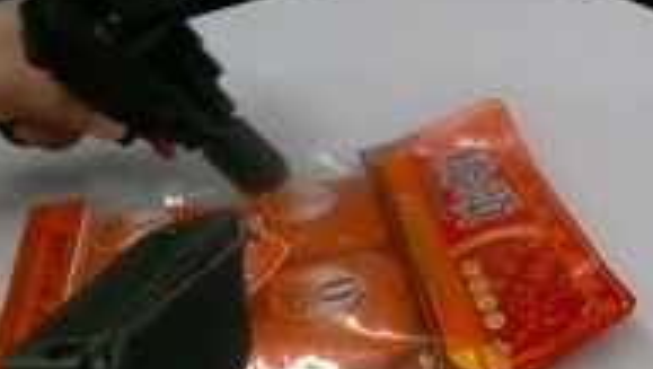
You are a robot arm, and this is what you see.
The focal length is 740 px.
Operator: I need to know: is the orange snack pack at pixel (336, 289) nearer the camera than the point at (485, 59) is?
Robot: yes
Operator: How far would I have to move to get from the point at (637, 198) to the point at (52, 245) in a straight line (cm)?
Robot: About 30.2 centimeters.
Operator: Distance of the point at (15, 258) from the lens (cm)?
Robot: Depth: 40.7 centimeters.
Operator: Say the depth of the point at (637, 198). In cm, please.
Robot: I'd say 37.6 centimeters.
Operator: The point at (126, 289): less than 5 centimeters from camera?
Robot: no
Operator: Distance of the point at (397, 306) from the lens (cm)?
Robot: Roughly 32.4 centimeters from the viewpoint.
